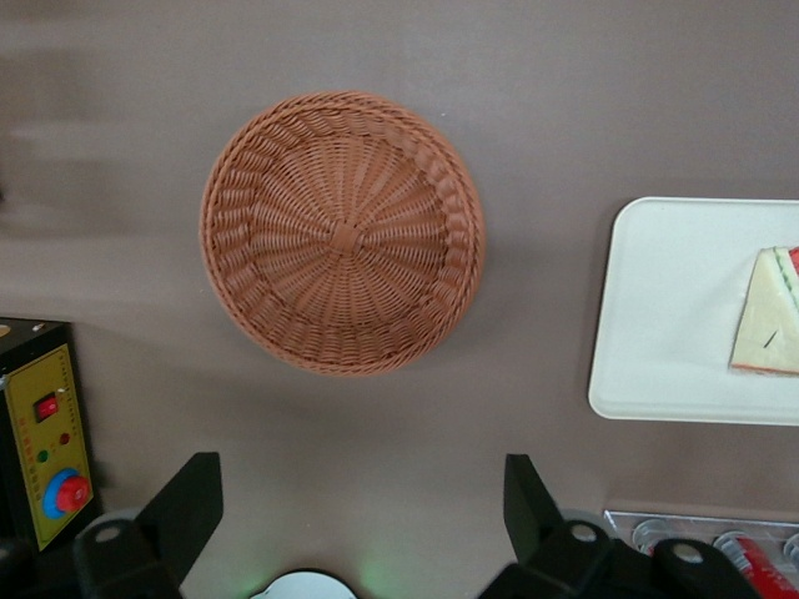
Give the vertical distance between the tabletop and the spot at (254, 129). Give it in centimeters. approx. 6.1 cm
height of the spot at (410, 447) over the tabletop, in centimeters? approx. 0.0 cm
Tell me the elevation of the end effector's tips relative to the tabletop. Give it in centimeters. approx. 40.2 cm
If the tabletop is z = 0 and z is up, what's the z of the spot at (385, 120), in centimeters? approx. 5.6 cm
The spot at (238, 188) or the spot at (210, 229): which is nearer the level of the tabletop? the spot at (238, 188)
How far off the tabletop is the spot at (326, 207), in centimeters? approx. 1.6 cm
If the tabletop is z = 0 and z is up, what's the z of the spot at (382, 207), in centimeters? approx. 1.9 cm
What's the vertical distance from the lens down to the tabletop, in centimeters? approx. 54.1 cm
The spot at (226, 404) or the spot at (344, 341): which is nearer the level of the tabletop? the spot at (226, 404)
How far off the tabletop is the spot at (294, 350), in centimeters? approx. 4.7 cm
